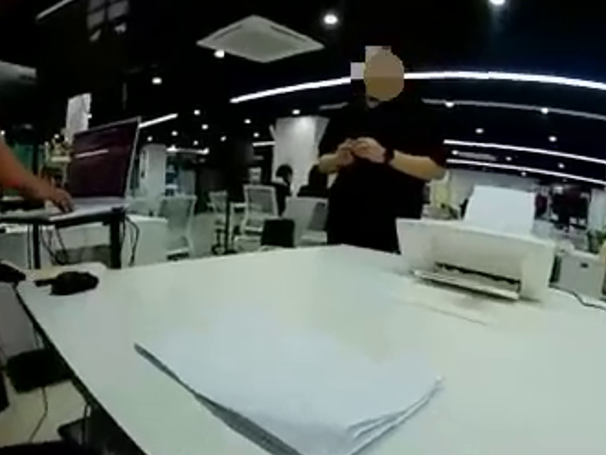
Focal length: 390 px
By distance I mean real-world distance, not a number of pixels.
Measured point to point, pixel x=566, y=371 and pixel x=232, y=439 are 43.0 cm apart.
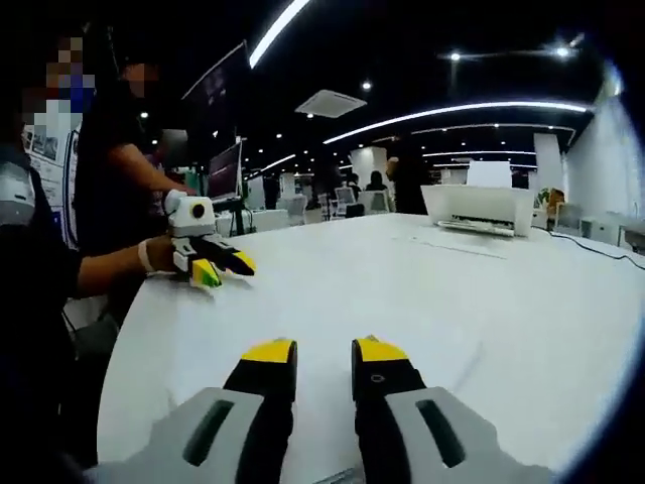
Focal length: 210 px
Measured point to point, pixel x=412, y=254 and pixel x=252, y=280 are 25.0 cm apart.
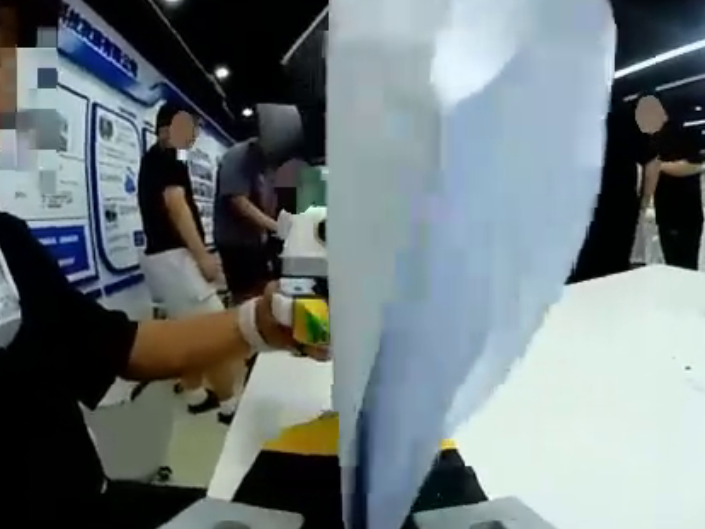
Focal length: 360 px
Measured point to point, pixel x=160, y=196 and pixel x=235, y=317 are 140.7 cm apart.
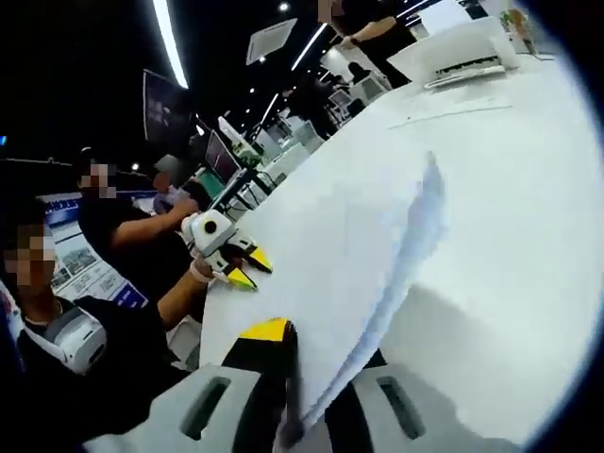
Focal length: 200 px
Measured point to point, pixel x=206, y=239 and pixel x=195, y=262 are 12.1 cm apart.
